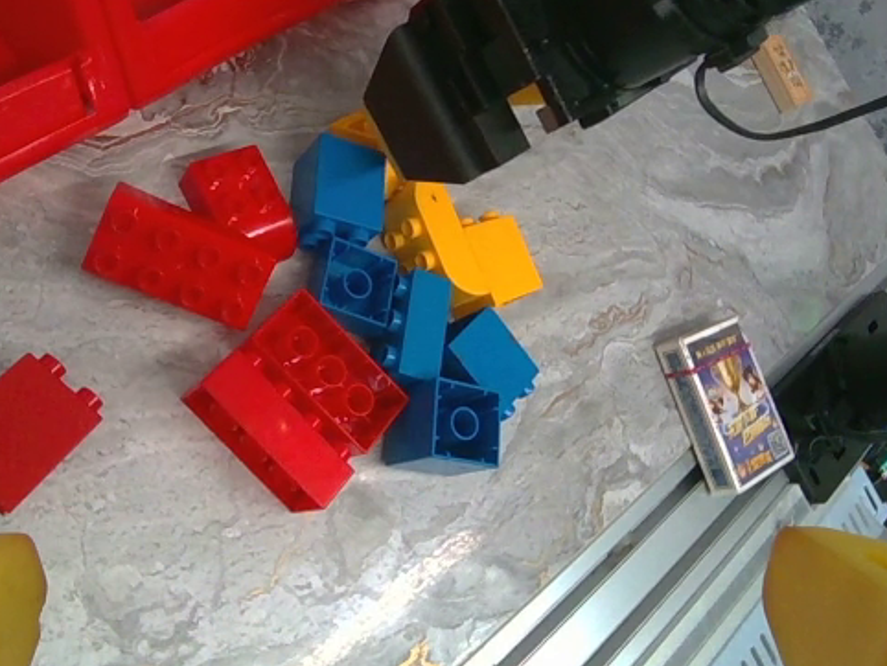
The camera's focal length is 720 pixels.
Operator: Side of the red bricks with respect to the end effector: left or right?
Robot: left
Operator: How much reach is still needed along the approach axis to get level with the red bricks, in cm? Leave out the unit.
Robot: 16.7
